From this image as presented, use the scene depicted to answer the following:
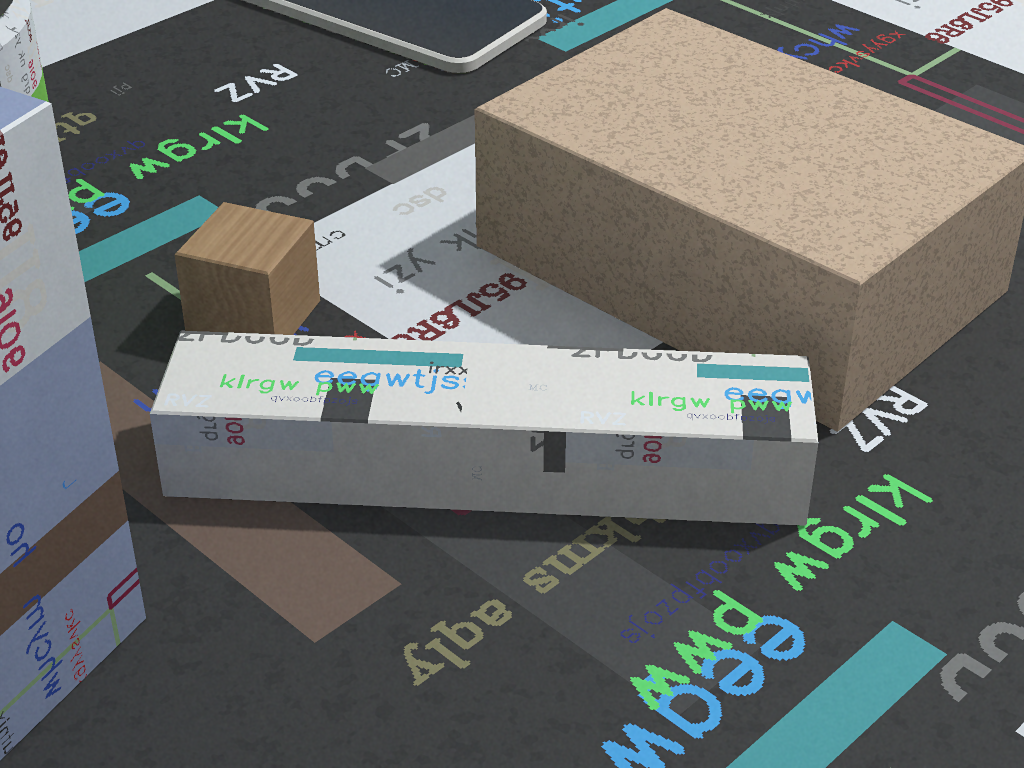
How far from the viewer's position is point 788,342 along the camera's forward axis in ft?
1.931

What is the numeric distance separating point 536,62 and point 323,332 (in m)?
0.227

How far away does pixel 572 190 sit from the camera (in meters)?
0.628

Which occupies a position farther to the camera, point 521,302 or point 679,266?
point 521,302

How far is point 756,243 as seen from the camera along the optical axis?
1.894 feet

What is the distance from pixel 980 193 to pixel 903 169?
0.093ft

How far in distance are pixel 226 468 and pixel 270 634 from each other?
6.4 centimetres

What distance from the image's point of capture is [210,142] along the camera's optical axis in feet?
2.452

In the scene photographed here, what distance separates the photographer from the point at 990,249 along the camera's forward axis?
2.057 feet

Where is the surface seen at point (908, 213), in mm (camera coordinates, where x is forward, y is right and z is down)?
(587, 134, -58)

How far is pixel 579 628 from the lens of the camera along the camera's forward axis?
52.0 centimetres

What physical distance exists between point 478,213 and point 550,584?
0.622 ft

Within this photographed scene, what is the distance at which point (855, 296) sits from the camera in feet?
1.831

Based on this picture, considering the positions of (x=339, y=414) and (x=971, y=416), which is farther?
(x=971, y=416)

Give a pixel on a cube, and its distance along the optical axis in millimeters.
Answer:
[248, 272], 607 millimeters

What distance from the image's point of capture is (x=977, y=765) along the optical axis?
0.479 metres

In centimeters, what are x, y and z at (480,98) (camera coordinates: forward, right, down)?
(77.8, -1.4, -12.8)

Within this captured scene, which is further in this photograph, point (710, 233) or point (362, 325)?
point (362, 325)
